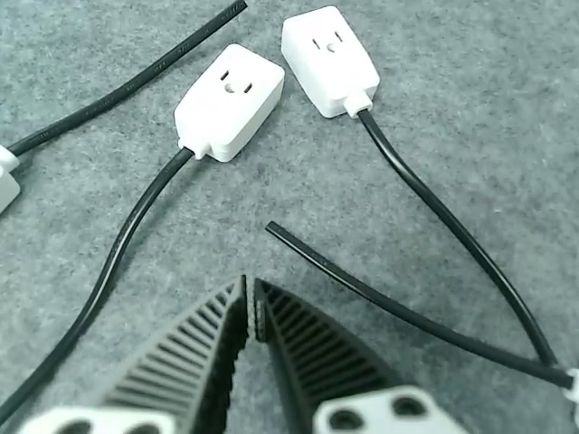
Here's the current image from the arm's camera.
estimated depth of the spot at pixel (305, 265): 18 cm
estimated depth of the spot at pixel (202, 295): 17 cm
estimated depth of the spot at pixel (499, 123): 21 cm
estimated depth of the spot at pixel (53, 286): 16 cm
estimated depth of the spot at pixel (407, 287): 18 cm
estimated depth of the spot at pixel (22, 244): 17 cm
